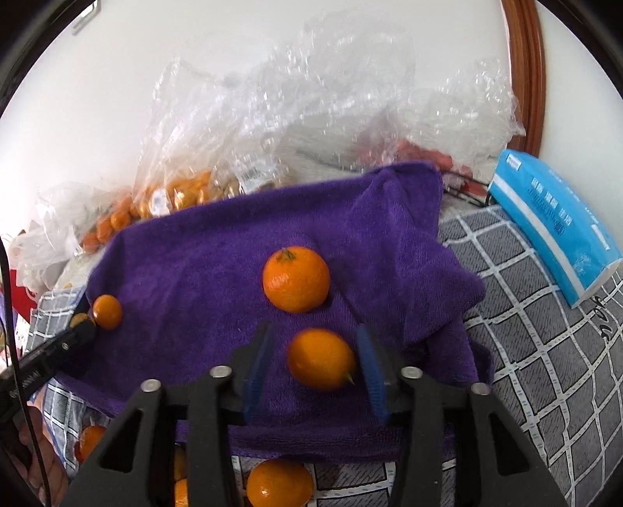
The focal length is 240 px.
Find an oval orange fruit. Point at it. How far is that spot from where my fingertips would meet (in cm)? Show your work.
Where the fingertips would meet: pixel (318, 332), depth ~ 12.9 cm
Oval orange fruit: pixel (295, 275), depth ~ 14.0 cm
Ahead = object depth - fingertip depth = 14.0 - 12.9 = 1.1 cm
Right of the fingertips ~ -1.3 cm
Down from the fingertips ~ -3.1 cm
Distance = sqrt(ahead**2 + right**2 + down**2) = sqrt(1.1**2 + (-1.3)**2 + (-3.1)**2) = 3.5 cm
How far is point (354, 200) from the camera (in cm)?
21.3
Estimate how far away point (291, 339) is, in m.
0.144
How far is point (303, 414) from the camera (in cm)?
11.1
